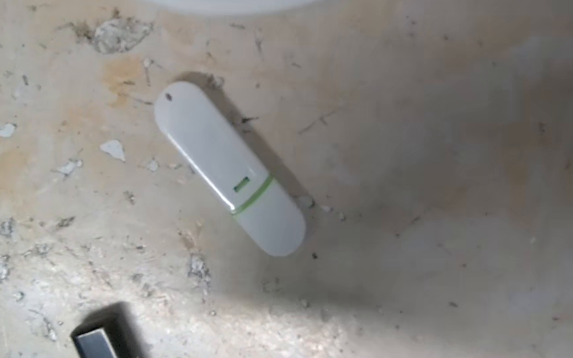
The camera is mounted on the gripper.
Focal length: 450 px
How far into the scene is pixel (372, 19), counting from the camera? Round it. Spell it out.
Fourteen centimetres.
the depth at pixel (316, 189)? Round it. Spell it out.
Fourteen centimetres.
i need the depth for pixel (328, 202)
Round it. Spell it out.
Fourteen centimetres.
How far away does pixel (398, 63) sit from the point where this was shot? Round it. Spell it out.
Fourteen centimetres.
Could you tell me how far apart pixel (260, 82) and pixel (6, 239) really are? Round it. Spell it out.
Ten centimetres.
